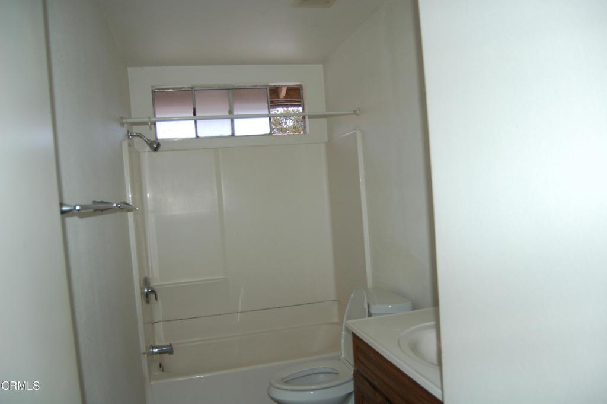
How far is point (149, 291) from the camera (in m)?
3.092
